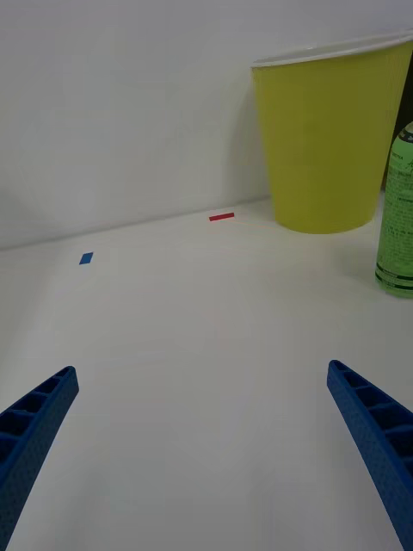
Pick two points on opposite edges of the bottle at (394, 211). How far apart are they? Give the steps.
Physical size: about 15.7 cm
Edge pixels: (394, 140), (394, 294)
Size in the image = 294 - 140 = 154 px
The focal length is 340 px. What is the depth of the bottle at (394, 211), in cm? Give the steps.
Depth = focal length * physical size / size in the image = 340 * 15.7 / 154 = 34.7 cm
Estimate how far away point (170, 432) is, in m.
0.27
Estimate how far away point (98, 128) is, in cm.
54.9
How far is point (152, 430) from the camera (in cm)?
27.1
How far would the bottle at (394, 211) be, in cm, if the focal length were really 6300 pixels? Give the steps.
Depth = focal length * physical size / size in the image = 6300 * 15.7 / 154 = 642.3 cm
